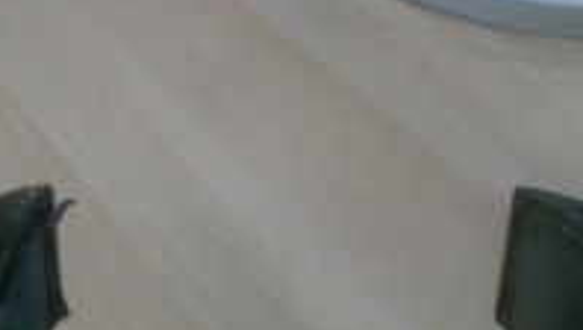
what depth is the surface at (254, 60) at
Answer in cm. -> around 20.3 cm
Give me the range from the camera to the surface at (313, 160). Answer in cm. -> around 18.2 cm
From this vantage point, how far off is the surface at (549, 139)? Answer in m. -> around 0.186 m
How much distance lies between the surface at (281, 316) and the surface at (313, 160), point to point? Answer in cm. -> around 4.7 cm
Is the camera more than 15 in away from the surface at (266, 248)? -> nope
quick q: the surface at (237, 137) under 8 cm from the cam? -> nope
